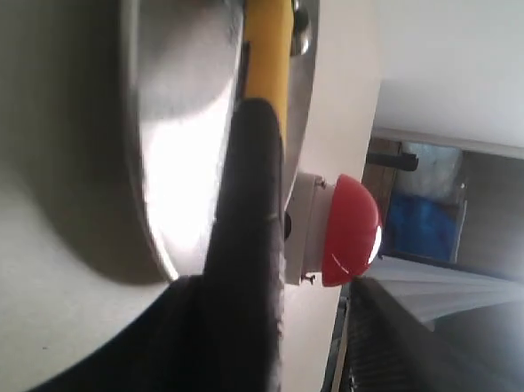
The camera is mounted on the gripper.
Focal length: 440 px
What move do the gripper fingers need, in their own frame, to reach the plate near (179, 131) in cm?
Go 4.0 cm left, 3.3 cm up and 7.0 cm forward.

how far forward must the claw go to be level with the red button near (352, 231)
(Unit: cm)
About 18.5 cm, forward only.

The gripper needs to line up with the red button near (352, 231); what side-to-side move does that take in cm?
Roughly 5.4 cm right for the red button near (352, 231).

